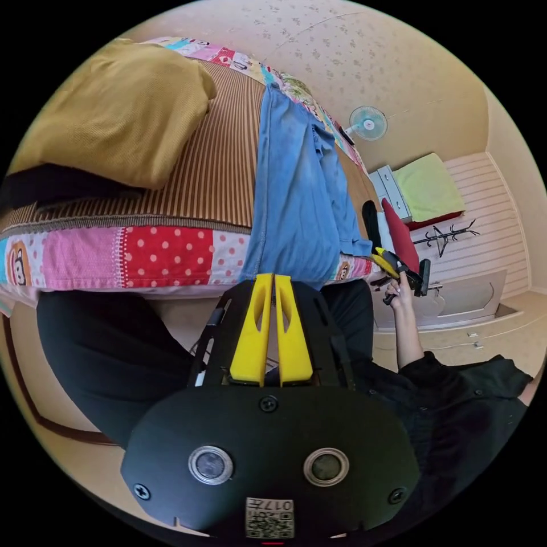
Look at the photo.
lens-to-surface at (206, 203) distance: 0.26 metres
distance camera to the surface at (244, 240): 0.31 metres
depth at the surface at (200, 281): 0.28 metres
